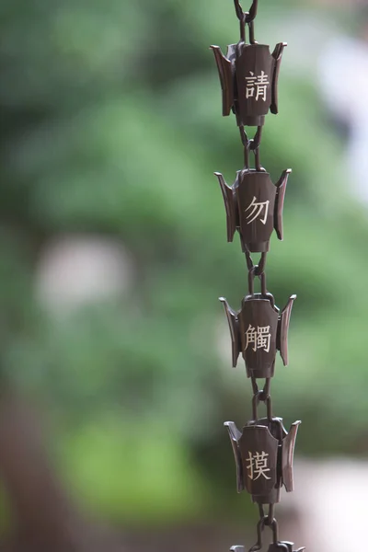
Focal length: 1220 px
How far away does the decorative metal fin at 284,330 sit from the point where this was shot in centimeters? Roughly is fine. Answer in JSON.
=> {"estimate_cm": 111}
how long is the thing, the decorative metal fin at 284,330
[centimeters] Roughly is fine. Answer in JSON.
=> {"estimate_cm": 6}
